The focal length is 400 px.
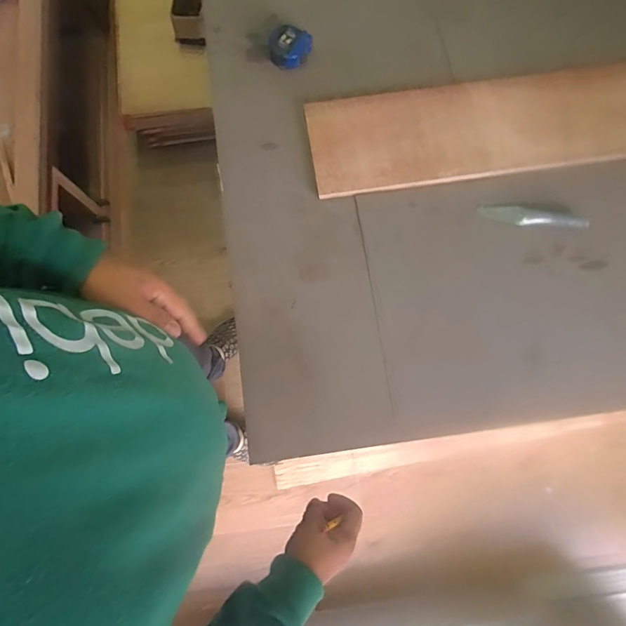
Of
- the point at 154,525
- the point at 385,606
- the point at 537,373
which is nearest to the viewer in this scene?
the point at 154,525

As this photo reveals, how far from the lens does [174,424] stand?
302mm

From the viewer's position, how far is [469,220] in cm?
76.9

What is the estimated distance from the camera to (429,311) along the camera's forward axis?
760 millimetres

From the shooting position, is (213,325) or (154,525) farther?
(213,325)

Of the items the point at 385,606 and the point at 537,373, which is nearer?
the point at 537,373

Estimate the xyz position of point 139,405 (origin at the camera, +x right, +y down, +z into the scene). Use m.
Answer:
(-0.120, 0.064, 0.277)

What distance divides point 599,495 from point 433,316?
0.944 metres

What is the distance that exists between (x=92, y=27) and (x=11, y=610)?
1.765 m

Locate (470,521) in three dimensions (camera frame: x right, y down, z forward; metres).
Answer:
(0.463, 0.611, 1.176)

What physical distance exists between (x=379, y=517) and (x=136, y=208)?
1.255 m

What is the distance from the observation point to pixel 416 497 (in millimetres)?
1202

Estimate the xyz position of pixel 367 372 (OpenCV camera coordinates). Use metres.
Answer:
(0.101, 0.110, 0.744)

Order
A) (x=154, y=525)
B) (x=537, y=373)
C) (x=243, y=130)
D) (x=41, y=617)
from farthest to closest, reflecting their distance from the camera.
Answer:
1. (x=243, y=130)
2. (x=537, y=373)
3. (x=154, y=525)
4. (x=41, y=617)

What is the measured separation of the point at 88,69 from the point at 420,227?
1.245 metres

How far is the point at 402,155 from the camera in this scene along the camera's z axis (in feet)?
2.524

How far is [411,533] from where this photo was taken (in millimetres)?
1166

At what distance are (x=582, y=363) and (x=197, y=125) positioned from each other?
4.048 feet

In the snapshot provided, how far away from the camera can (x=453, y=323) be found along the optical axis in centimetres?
75.2

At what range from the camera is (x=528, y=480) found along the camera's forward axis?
1.202m

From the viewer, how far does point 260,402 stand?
724 mm

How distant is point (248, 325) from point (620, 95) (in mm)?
864

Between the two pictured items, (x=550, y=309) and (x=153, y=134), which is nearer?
(x=550, y=309)
